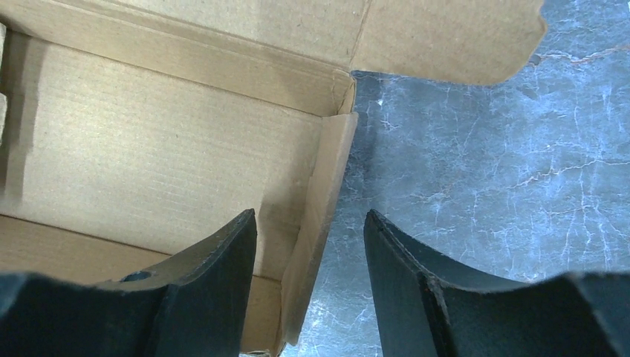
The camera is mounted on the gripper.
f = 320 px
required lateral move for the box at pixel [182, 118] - left
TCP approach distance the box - 4 cm
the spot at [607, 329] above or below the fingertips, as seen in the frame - below
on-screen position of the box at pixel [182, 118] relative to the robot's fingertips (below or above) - above
